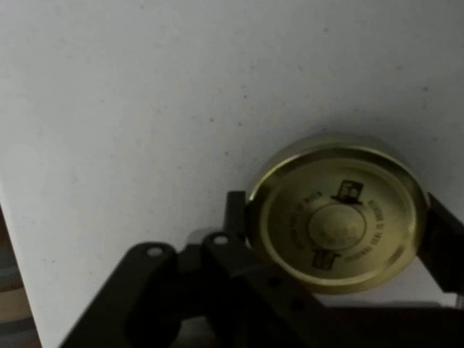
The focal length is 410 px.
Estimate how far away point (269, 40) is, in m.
0.150
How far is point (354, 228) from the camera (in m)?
0.149
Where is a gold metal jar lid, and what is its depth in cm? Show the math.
Position in the image: (338, 199)
Edges: (269, 163), (410, 261)
Apparent size = √((410 - 269)² + (261 - 163)²) = 172 px
True size ≈ 6.5 cm
Distance = focal length × true size / apparent size = 410 × 6.5 / 172 = 15.5 cm
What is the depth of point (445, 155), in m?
0.159
